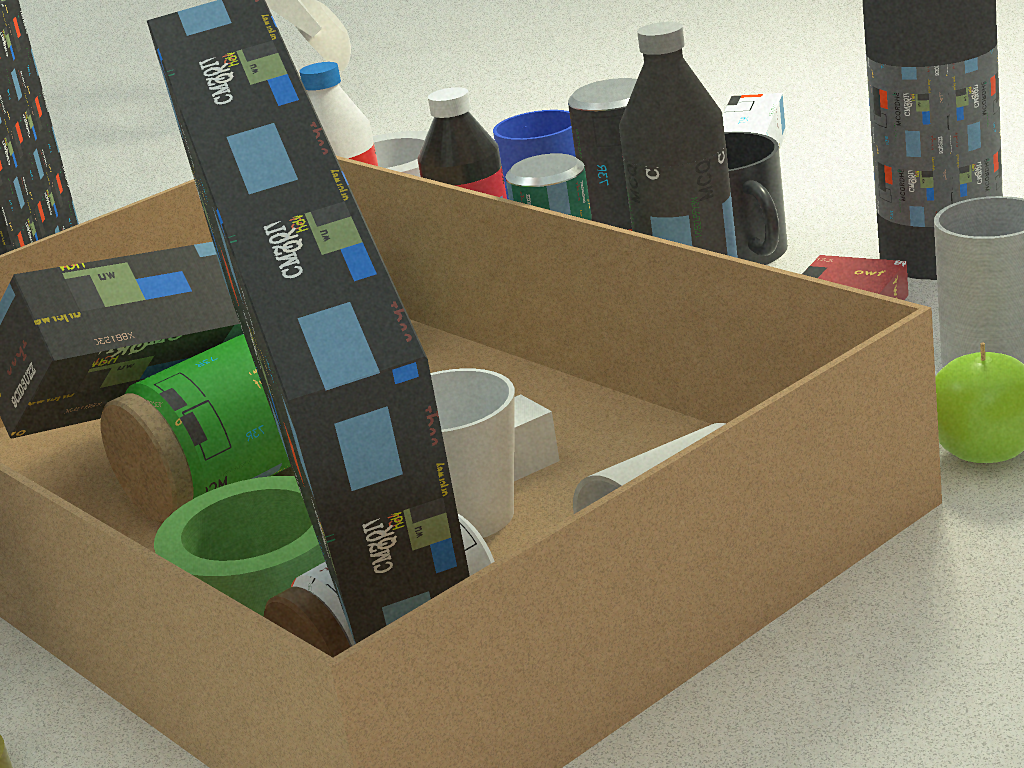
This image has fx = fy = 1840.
<question>How far away from the viewer does the bowl at (329, 35) sit? Reply in plain English.</question>
<answer>Relative to the camera, the bowl at (329, 35) sits at a depth of 1.787 m.</answer>
<question>Of the two, the box at (315, 313) and the jar at (192, 430), which one is farther back? Reply in plain English.</question>
<answer>Ranking the box at (315, 313) and the jar at (192, 430) by depth, the farther comes out as the jar.</answer>
<question>How far does the spot at (460, 127) lie from the point of view of this shot? Reply in plain English.</question>
<answer>In this image, the depth of the spot at (460, 127) is roughly 1.346 m.</answer>
<question>camera to the bottle at (675, 149) distance pls
Reply in plain English.</question>
<answer>The distance from the camera to the bottle at (675, 149) is 1.210 m.</answer>
<question>How much distance separates the camera from the spot at (596, 450)? Reply in plain English.</question>
<answer>Looking through the camera, the spot at (596, 450) is about 1.133 m away.</answer>
<question>How far is the spot at (27, 166) from me, looking through this camera? Reply in plain English.</question>
<answer>The spot at (27, 166) has a depth from the camera of 1.469 m.</answer>
<question>Looking at this photo, is the spot at (369, 664) or the spot at (998, 450) farther from where the picture was taken? Reply in plain English.</question>
<answer>In terms of distance to the camera, between the spot at (369, 664) and the spot at (998, 450) the larger belongs to the spot at (998, 450).</answer>
<question>Straight-line distance, the box at (315, 313) to the bottle at (675, 149)? Reply in plain English.</question>
<answer>The 3D distance between the box at (315, 313) and the bottle at (675, 149) comes to 0.490 m.</answer>
